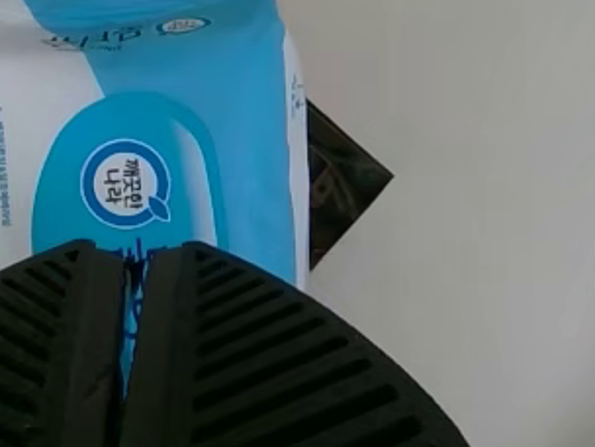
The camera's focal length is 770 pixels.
Query: Estimate the distance from the camera to point <464, 210>. Answer in m.
Result: approximately 0.225 metres
Query: Tell me the distance from the viewpoint to point <509, 89>. Answer in m.
Result: approximately 0.221 metres
Query: Does point <388, 253> sit beyond the 0.11 metres mark from the camera?
Result: yes
Query: Of point <181, 295> and point <556, 79>, which one is farther from the camera?
Result: point <556, 79>
Query: Distance from point <509, 89> to point <181, 295>, in m?
Result: approximately 0.143 metres
Query: Please verify whether the lens is less than 0.17 metres from point <458, 167>.
Result: no
Query: Point <484, 426>: less than 0.15 metres from camera?
Result: no
